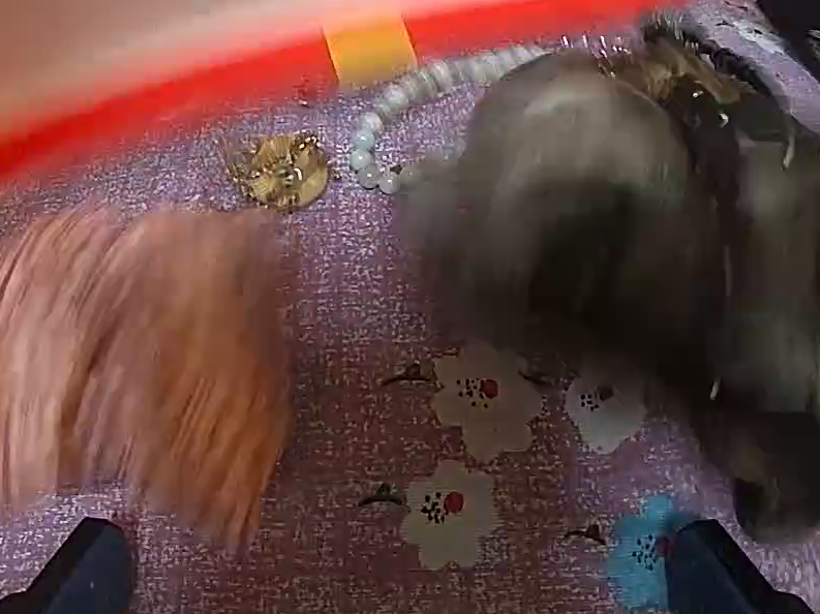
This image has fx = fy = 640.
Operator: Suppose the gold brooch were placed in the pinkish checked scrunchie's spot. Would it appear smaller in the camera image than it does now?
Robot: no
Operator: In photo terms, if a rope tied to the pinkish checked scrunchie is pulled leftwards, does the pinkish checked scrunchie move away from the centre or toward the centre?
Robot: away from the centre
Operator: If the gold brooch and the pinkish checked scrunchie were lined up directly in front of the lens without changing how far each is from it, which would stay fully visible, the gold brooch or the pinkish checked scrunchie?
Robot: the pinkish checked scrunchie
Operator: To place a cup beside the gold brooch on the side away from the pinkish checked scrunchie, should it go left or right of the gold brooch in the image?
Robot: right
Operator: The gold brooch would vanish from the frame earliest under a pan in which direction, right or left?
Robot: right
